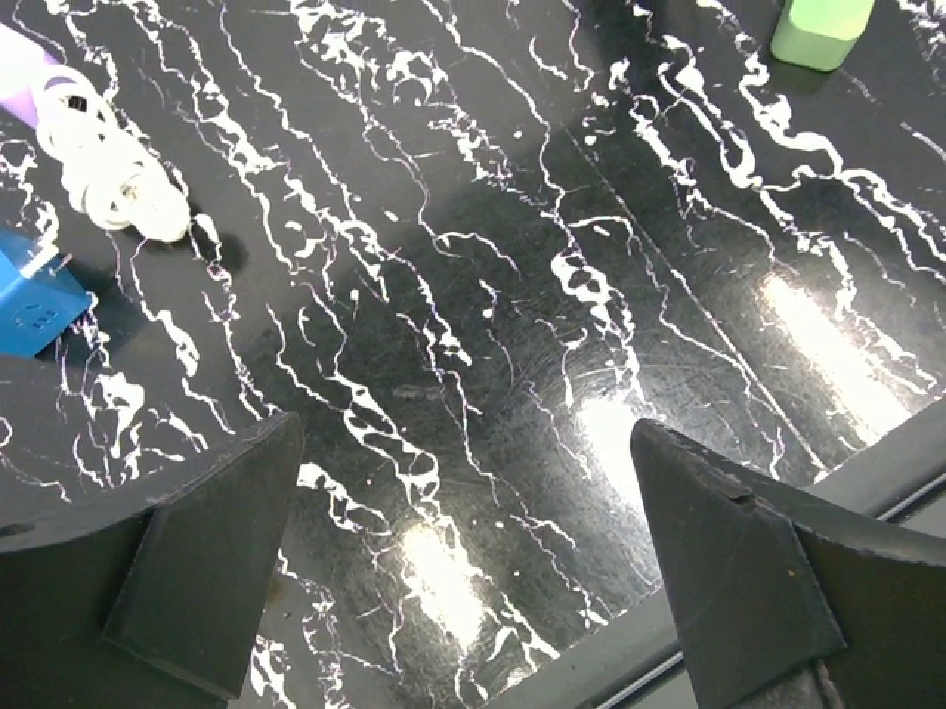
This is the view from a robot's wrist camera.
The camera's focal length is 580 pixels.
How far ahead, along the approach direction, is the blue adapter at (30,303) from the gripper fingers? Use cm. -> 17.8 cm ahead.
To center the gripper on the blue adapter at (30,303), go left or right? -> Left.
